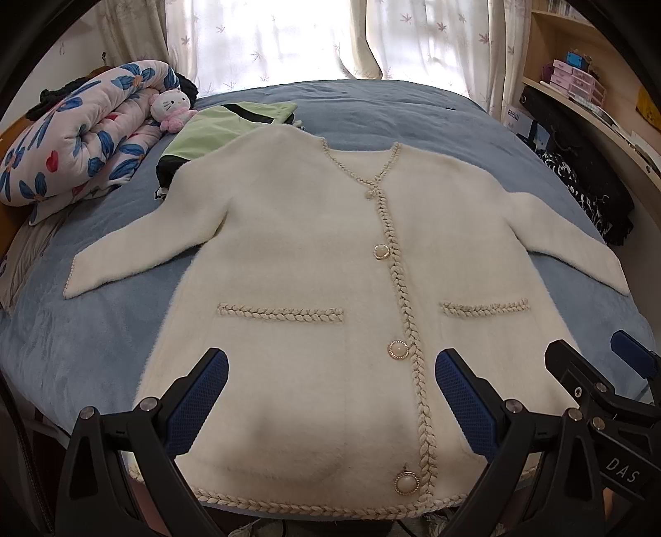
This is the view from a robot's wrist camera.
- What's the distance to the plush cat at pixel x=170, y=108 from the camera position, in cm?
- Close to 63.1 centimeters.
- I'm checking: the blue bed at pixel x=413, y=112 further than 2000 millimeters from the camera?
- no
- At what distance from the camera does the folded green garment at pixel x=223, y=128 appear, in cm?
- About 45.2 centimeters from the camera.
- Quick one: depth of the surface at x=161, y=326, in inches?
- 11.0 inches, roughly.
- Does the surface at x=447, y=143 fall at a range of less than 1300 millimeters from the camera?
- yes
